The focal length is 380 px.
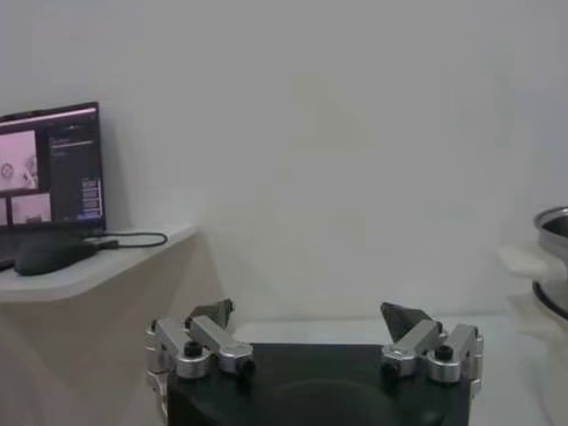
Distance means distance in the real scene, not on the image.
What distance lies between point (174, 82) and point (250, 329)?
0.488 meters

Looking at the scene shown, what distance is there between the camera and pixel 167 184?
74.7 cm

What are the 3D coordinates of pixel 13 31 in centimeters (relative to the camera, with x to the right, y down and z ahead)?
(-54.1, -36.1, 76.8)

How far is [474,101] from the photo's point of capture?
629 millimetres

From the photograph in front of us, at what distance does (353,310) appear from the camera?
71.3 centimetres

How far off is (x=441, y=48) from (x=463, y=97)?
0.298 feet

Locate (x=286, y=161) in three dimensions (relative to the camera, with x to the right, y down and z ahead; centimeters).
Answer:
(0.4, -9.4, 70.0)

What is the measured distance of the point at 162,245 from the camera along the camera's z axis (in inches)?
23.84

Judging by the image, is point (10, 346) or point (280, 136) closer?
point (280, 136)

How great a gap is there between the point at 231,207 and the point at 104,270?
0.944 feet

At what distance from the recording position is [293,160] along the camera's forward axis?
2.287ft

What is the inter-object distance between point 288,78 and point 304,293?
0.397 meters

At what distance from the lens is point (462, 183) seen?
2.129ft

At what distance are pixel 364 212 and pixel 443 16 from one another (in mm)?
351

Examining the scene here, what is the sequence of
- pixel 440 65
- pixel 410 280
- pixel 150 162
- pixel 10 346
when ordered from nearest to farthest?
pixel 440 65 → pixel 410 280 → pixel 150 162 → pixel 10 346

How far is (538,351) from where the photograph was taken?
54.2 centimetres

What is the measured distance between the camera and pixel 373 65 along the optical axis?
652 millimetres

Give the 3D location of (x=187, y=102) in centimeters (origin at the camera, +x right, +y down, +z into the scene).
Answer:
(-18.0, -20.7, 71.9)

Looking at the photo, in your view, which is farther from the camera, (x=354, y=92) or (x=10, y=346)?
(x=10, y=346)

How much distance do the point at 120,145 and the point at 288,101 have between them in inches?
13.51

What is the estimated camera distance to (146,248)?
565 mm

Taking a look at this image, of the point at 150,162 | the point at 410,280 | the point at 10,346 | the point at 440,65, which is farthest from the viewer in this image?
the point at 10,346

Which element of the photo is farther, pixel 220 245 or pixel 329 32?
pixel 220 245
